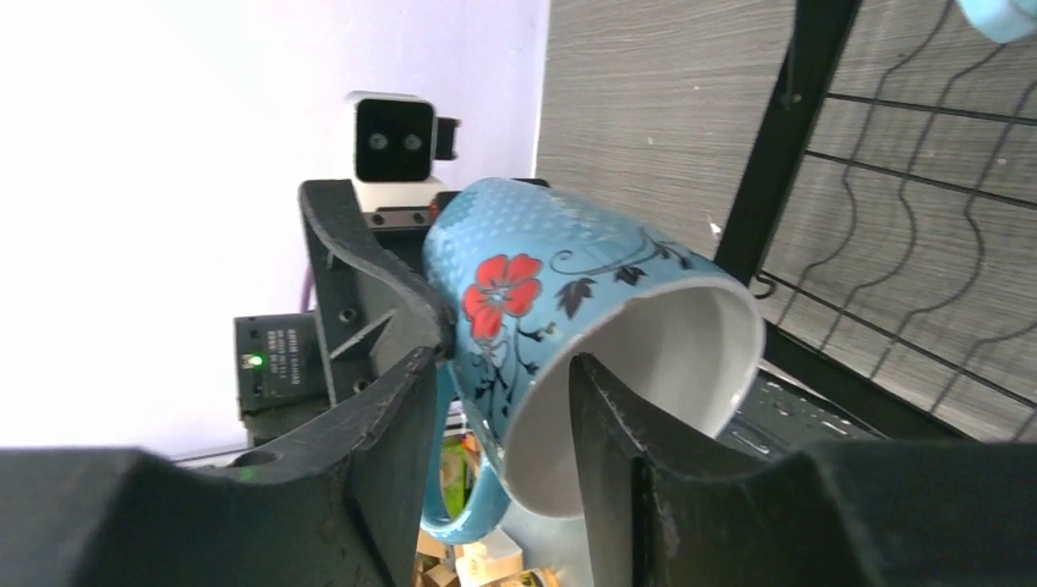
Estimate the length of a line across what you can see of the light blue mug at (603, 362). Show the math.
Physical span ≈ 8.5 cm
Edges: (449, 361), (757, 363)
Span in the image = √((757 − 449)² + (363 − 361)²) = 308 px
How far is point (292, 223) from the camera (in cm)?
67.9
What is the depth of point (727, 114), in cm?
44.1
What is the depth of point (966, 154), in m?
0.282
